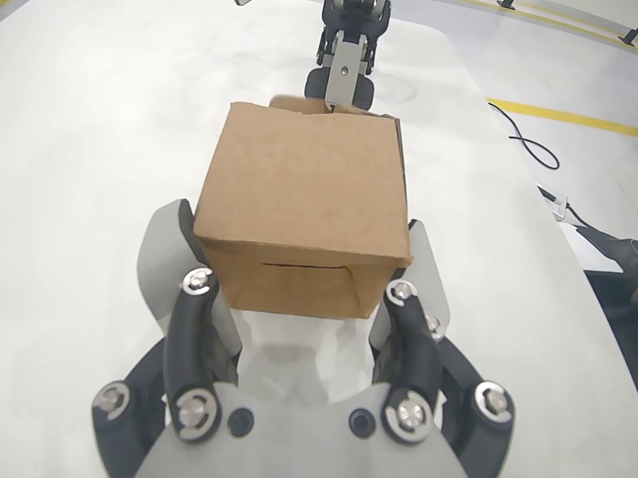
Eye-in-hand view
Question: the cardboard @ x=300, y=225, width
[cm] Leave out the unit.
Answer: 8.0

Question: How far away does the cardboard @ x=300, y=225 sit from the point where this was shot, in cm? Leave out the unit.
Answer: 10.4

